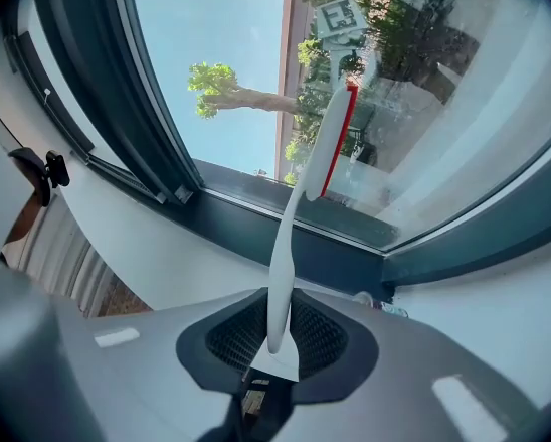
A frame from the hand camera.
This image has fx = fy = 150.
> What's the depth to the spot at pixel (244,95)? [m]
Approximately 0.188 metres.
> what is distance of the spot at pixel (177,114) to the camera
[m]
That's 0.250 metres.
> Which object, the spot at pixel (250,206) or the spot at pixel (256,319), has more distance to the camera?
Probably the spot at pixel (250,206).
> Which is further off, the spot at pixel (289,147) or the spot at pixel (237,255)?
The spot at pixel (237,255) is the more distant one.
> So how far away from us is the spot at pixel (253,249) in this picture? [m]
Approximately 0.387 metres.
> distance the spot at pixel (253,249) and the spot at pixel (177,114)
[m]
About 0.357 metres, straight-line.
